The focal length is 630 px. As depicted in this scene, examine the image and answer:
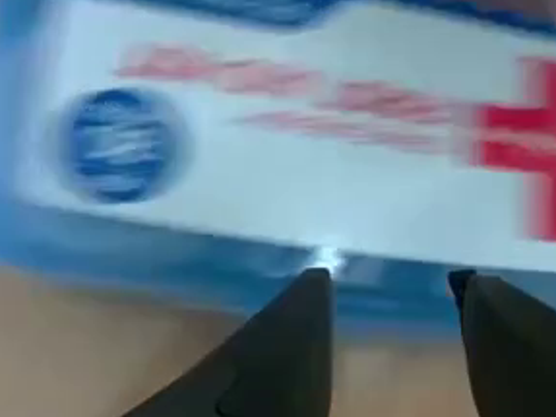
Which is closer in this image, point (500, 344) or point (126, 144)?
point (500, 344)

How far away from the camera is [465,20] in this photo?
0.437ft

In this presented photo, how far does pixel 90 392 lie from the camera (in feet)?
0.467

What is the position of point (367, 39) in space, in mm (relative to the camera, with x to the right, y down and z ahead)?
(19, -35, 128)

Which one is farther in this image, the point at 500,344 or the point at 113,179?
the point at 113,179

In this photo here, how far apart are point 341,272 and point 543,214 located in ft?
0.149

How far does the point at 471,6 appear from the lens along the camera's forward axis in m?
0.134

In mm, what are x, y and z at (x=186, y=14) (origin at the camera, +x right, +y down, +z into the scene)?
(-18, -38, 124)

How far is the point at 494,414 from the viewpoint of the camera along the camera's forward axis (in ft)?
0.286

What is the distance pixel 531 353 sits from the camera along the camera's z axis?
7.3cm

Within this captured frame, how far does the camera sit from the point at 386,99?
4.99 inches

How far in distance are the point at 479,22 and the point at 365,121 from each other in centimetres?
3.7

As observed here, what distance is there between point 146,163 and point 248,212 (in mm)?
21

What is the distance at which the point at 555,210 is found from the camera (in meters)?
0.128

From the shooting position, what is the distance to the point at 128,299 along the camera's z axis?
14.9 centimetres

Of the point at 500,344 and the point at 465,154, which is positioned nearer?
the point at 500,344

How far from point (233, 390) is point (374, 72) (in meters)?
0.081

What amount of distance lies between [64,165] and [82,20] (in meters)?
0.028

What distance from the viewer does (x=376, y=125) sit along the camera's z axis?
0.412ft

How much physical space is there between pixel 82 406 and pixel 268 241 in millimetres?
59

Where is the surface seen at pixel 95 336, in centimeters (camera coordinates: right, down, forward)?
(-4.0, 2.8, 14.6)
